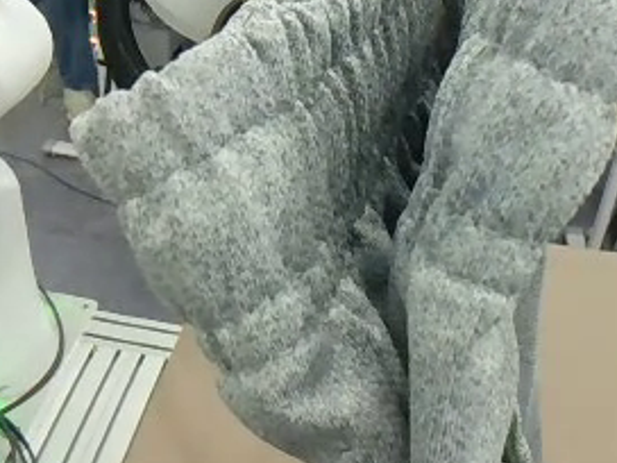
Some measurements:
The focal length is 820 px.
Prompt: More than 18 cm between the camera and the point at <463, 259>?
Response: no

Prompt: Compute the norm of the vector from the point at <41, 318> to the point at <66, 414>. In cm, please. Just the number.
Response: 11.0

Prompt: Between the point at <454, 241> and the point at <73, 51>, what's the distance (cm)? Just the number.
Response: 275.5

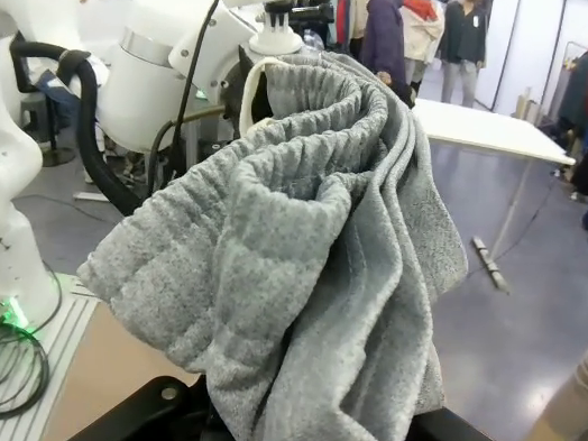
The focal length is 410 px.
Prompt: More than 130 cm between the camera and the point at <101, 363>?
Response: no

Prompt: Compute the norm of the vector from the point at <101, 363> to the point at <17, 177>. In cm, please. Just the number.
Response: 38.2

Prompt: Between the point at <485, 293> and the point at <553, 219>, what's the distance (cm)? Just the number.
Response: 137.5

